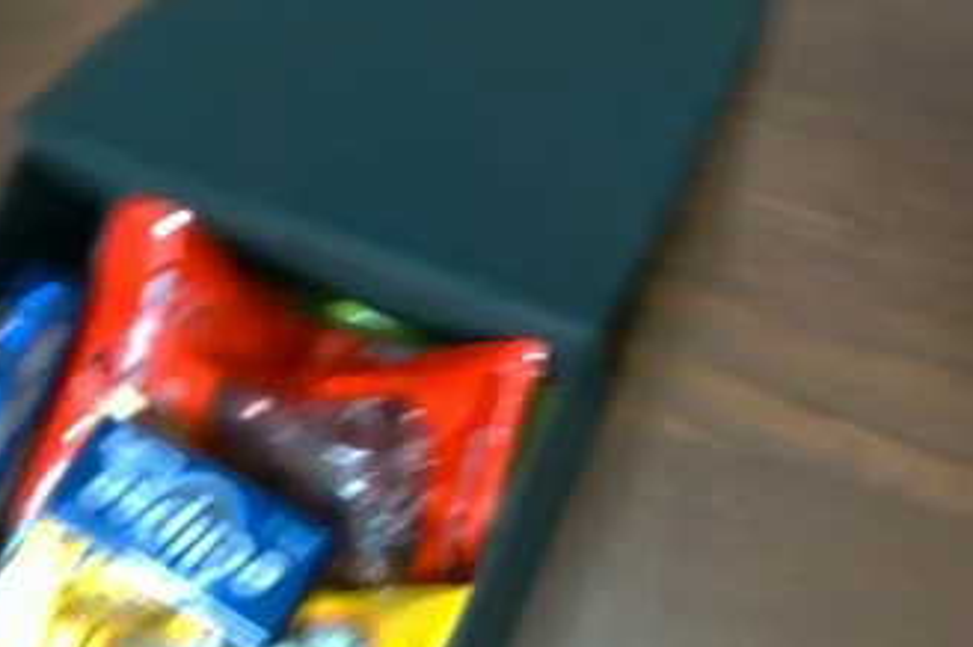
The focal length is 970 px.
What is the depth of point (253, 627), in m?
0.269
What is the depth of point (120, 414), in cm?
29.8
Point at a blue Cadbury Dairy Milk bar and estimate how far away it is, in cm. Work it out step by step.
Location: (226, 544)
Opposite edges: (72, 466), (304, 599)
Size in pixels = sqrt((304 - 72)^2 + (599 - 466)^2) = 267 px
Real size ≈ 7.8 cm
Depth = focal length * real size / size in pixels = 970 * 7.8 / 267 = 28.3 cm
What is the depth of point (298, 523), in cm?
27.6
